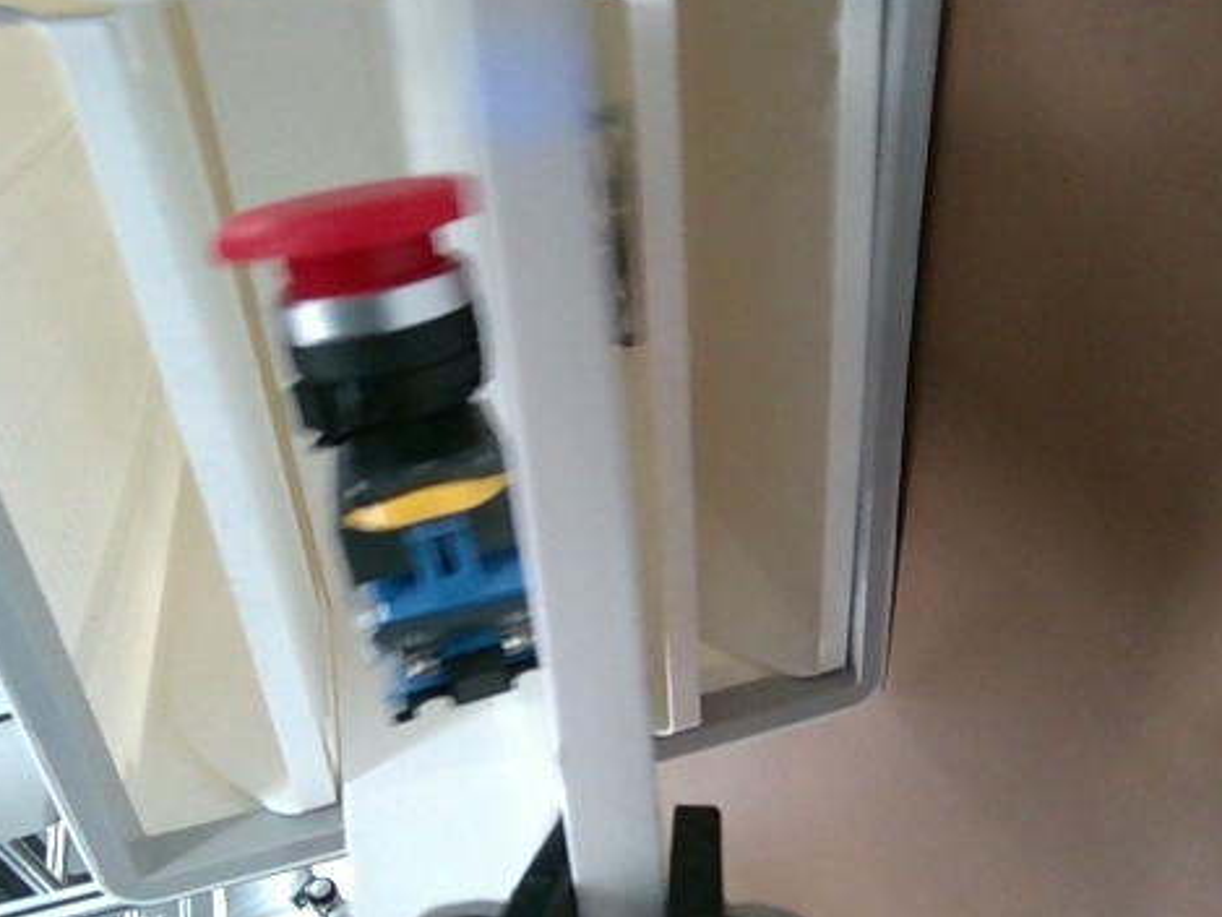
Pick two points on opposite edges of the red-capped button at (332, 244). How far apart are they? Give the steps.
Actual span ≈ 2.9 cm
Endpoints: (232, 261), (438, 227)
Span in pixels = √((438 - 232)² + (261 - 227)²) = 209 px
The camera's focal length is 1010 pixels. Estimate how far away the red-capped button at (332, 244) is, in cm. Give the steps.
Depth = focal length · actual span / span in pixels = 1010 · 2.9 / 209 = 14.0 cm
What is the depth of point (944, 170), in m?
0.306
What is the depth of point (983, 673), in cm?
33.8
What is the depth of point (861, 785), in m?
0.454
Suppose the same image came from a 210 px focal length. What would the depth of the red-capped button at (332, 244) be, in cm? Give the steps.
Depth = focal length · actual span / span in pixels = 210 · 2.9 / 209 = 2.9 cm
